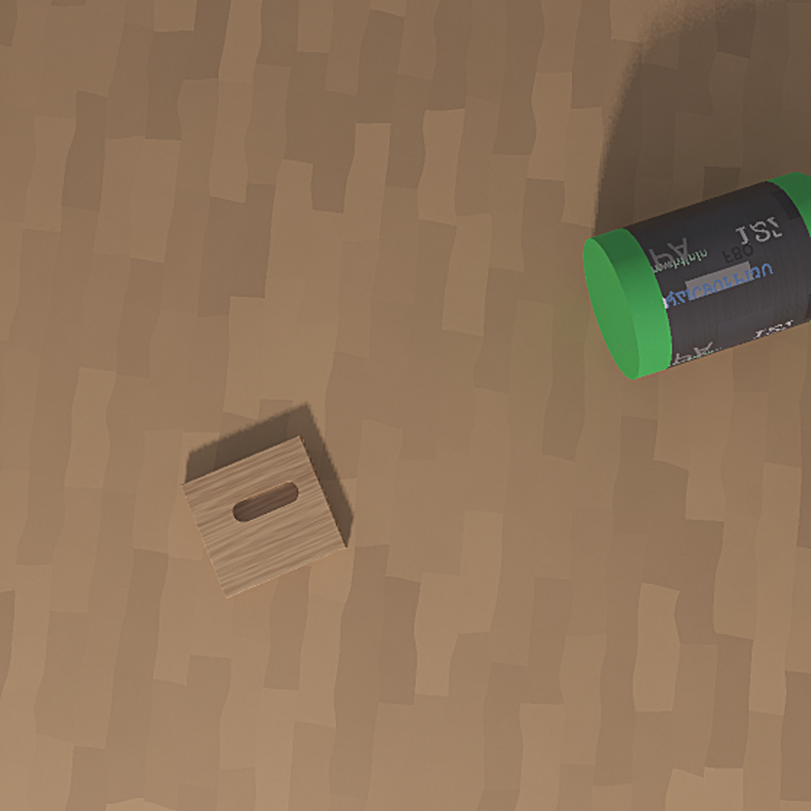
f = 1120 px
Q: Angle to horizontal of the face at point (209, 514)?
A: 0 degrees.
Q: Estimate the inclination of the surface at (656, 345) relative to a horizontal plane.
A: 46 degrees.
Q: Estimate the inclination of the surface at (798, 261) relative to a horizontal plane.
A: 16 degrees.
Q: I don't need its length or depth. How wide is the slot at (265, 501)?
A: 1 cm.
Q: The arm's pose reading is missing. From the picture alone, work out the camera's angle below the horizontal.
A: 84 degrees.
